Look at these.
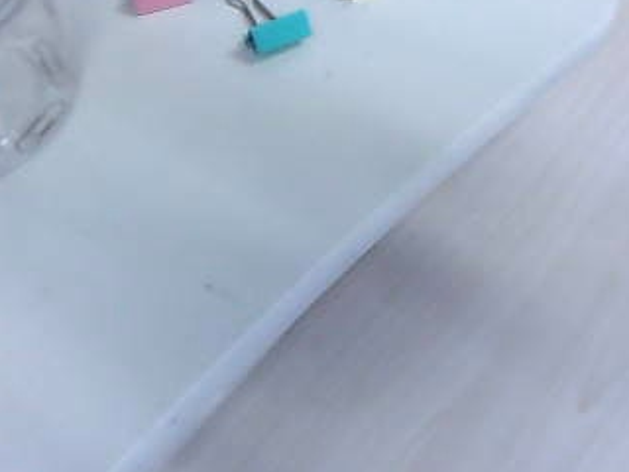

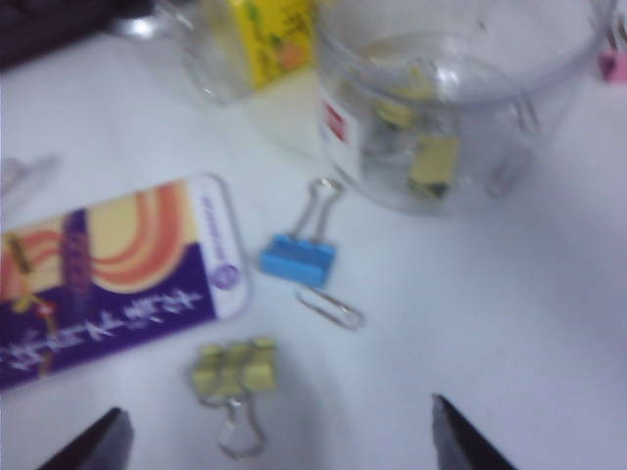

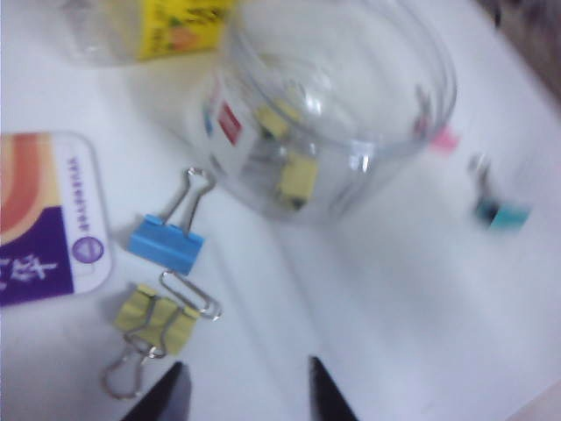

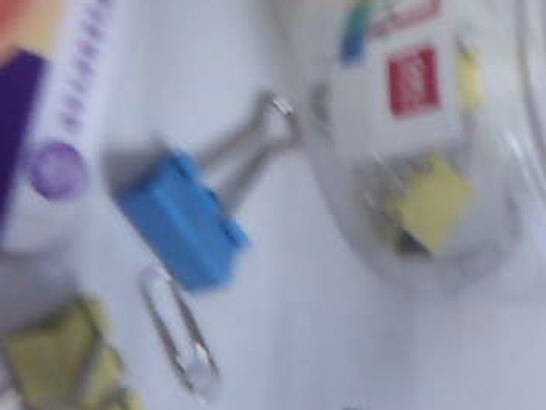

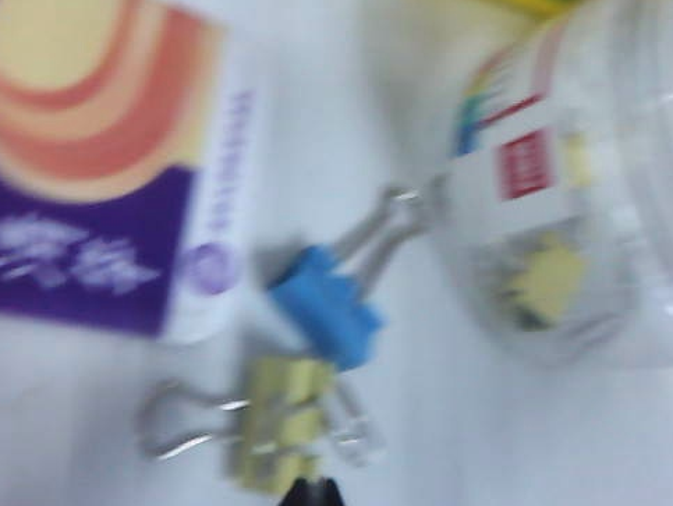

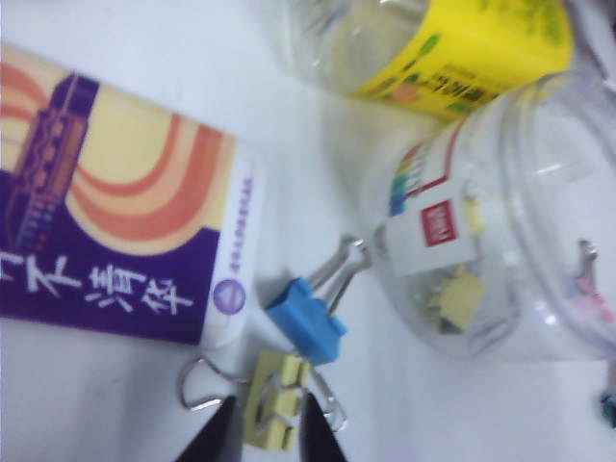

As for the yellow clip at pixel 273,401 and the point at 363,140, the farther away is the point at 363,140.
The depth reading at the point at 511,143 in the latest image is 5.2 inches.
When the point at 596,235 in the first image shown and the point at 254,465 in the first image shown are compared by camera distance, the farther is the point at 596,235 in the first image shown.
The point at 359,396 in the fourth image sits 6.8 inches from the camera.
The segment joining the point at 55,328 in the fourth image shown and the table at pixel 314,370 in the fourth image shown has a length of 2.5 inches.
